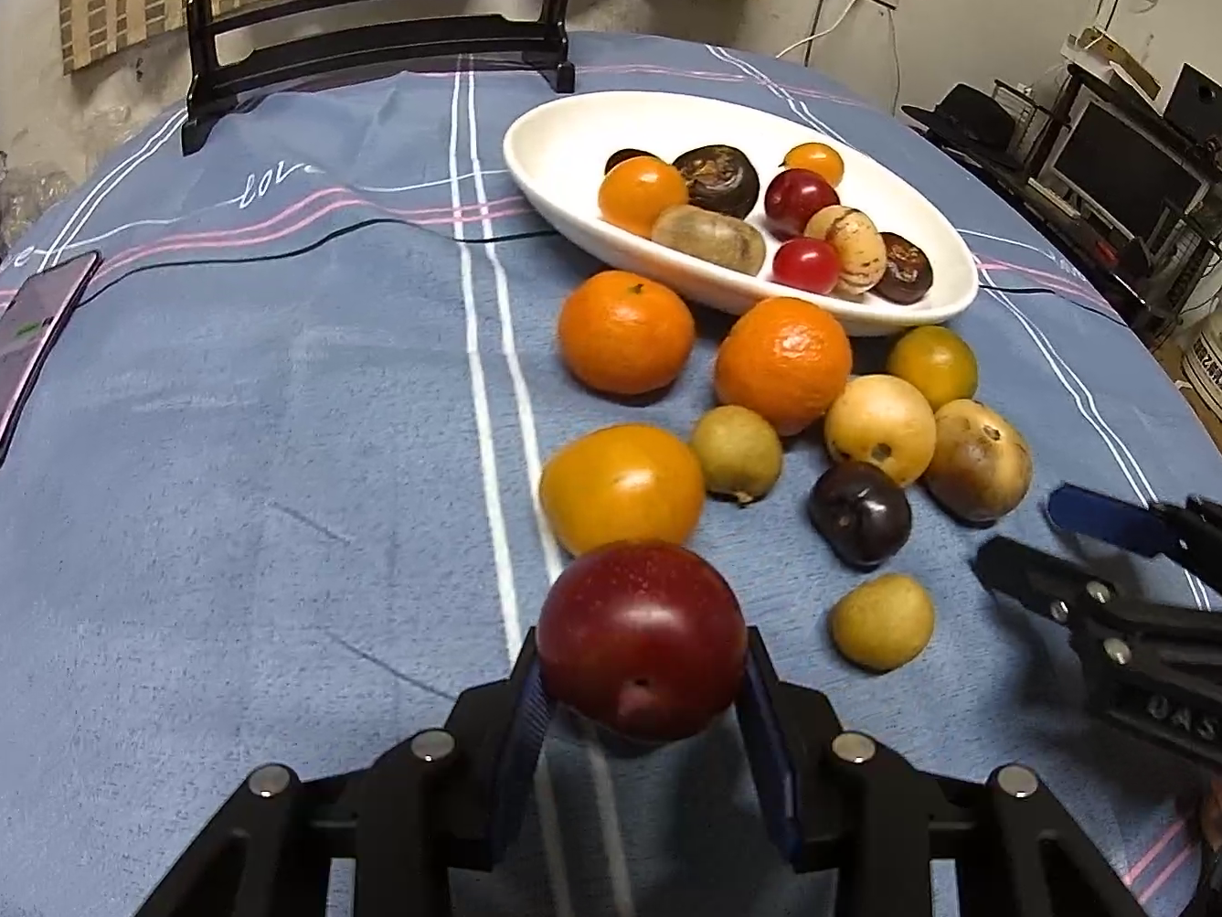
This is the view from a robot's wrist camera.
1. Mirror the photo across its vertical centre line. From the orange persimmon, which way is the small yellow fruit at x=880, y=621 now, right or left?
A) left
B) right
A) left
2. After mirroring the image horizontally, which of the two has the smaller x coordinate, the small yellow fruit at x=880, y=621 or the dark red plum?
A) the small yellow fruit
B) the dark red plum
A) the small yellow fruit
